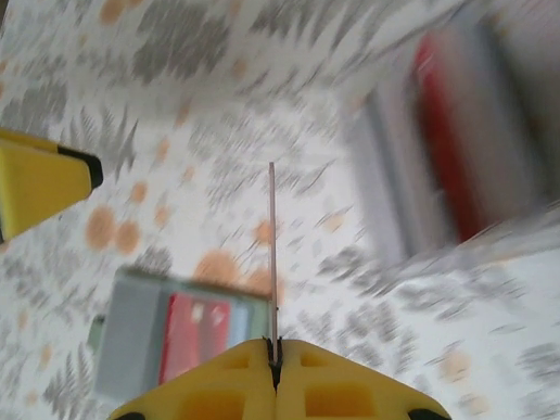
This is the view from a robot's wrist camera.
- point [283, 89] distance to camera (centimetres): 29.9
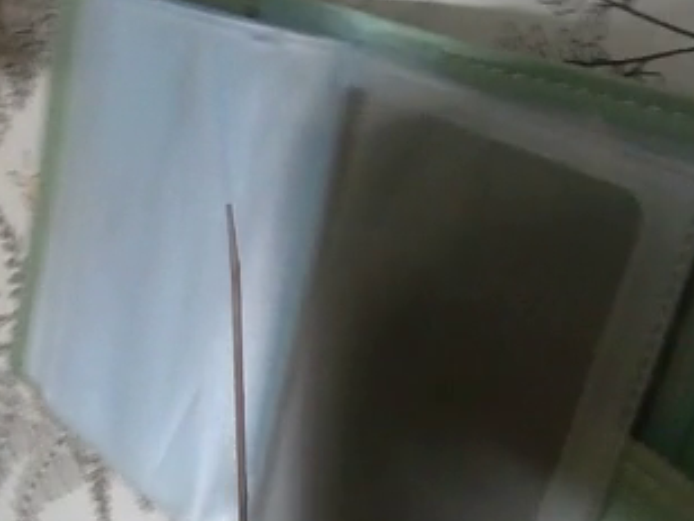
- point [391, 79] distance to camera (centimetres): 12.6
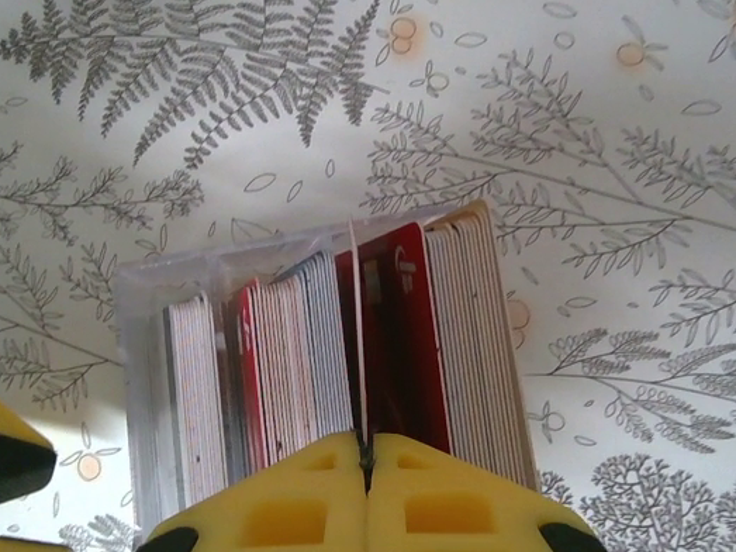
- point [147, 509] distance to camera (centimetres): 19.7
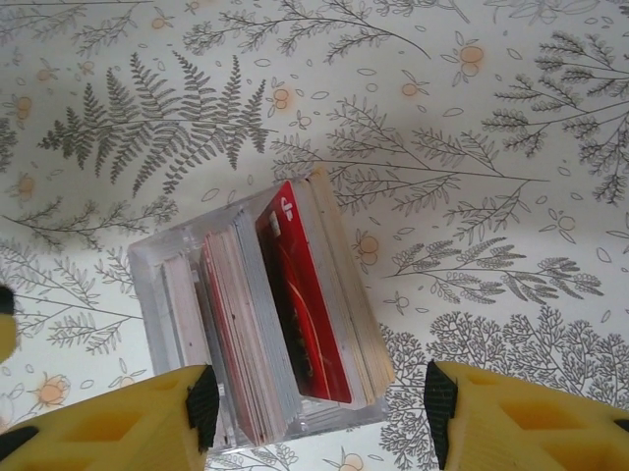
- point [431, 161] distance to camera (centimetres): 22.1
